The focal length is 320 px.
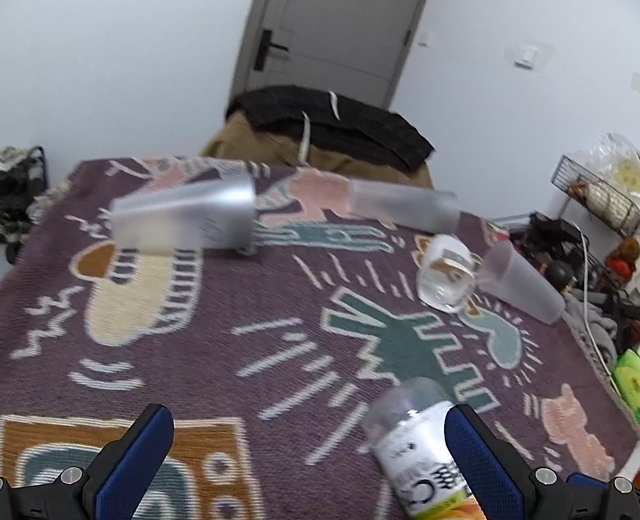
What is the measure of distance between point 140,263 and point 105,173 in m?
0.219

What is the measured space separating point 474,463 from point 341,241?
14.56 inches

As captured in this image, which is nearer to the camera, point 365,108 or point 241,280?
point 241,280

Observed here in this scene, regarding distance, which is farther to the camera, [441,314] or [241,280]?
[441,314]

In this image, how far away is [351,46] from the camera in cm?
146.5

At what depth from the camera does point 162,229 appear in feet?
0.992

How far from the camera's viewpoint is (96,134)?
1.299 m

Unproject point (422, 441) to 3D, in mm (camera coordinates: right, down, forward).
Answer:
(60, 101, 156)

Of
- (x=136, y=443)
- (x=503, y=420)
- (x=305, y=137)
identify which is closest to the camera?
(x=136, y=443)

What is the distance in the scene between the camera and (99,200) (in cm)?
36.0

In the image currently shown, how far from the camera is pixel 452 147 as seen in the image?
129.1 cm

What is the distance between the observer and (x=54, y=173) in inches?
51.08

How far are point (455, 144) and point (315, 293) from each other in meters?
1.244

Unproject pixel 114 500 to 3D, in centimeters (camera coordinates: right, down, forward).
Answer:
(-5.2, 5.8, 5.2)

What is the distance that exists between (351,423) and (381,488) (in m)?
0.054

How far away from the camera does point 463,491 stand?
13.0 cm

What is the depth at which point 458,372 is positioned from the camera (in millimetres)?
287

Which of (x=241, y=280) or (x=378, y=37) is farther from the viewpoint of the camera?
(x=378, y=37)

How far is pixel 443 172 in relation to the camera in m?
1.345

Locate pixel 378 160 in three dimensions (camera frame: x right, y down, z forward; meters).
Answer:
(0.137, -0.236, 0.728)

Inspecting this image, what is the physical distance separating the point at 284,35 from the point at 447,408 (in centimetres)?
171.1

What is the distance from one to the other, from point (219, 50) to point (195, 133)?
45.8 cm

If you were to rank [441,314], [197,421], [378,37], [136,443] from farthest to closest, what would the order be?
[378,37], [441,314], [197,421], [136,443]
